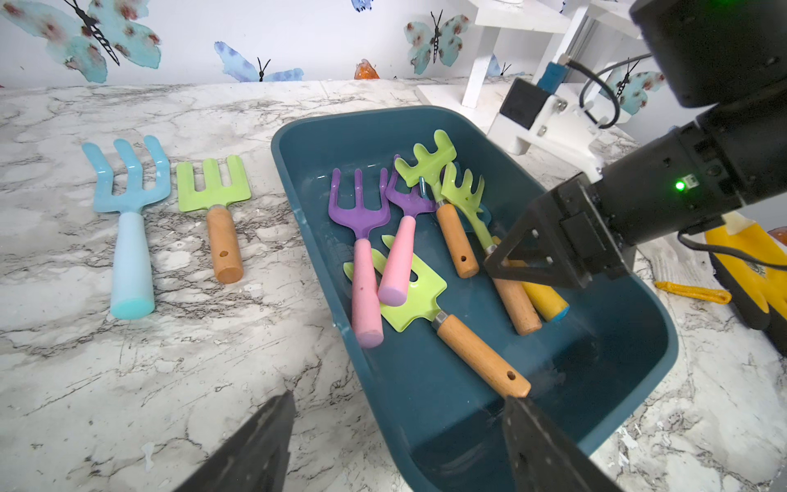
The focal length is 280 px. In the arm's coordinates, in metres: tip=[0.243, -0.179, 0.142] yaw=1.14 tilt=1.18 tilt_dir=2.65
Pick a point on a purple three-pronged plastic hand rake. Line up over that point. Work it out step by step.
Purple three-pronged plastic hand rake: at (362, 219)
Where the gripper would land: (369, 455)
Error right in the image: about -0.022 m
Error up in the image: about 0.200 m
Image right, in the arm's axes = (cos(yaw), sin(yaw)) = (cos(1.14), sin(1.14)) = (0.418, 0.909)
Image up, in the arm's axes = (-sin(yaw), cos(yaw)) = (-0.909, 0.418)
Move = error right * image right + error up * image up = -0.022 * (0.418, 0.909) + 0.200 * (-0.909, 0.418) = (-0.191, 0.064) m
Target = tip + move = (0.243, -0.179) + (-0.191, 0.064) = (0.052, -0.115) m
Distance to move = sqrt((-0.191)^2 + 0.064^2) = 0.201 m
Lined up before moving (within 0.02 m)? 0.201 >= 0.02, so no
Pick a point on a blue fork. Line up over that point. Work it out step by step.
Blue fork: at (132, 304)
Where the gripper would land: (369, 455)
Error right in the image: about -0.186 m
Error up in the image: about 0.084 m
Image right, in the arm's axes = (cos(yaw), sin(yaw)) = (cos(1.14), sin(1.14)) = (0.418, 0.909)
Image up, in the arm's axes = (-sin(yaw), cos(yaw)) = (-0.909, 0.418)
Move = error right * image right + error up * image up = -0.186 * (0.418, 0.909) + 0.084 * (-0.909, 0.418) = (-0.154, -0.134) m
Target = tip + move = (0.243, -0.179) + (-0.154, -0.134) = (0.089, -0.313) m
Distance to move = sqrt((-0.154)^2 + (-0.134)^2) = 0.204 m
Lined up before moving (within 0.02 m)? 0.204 >= 0.02, so no
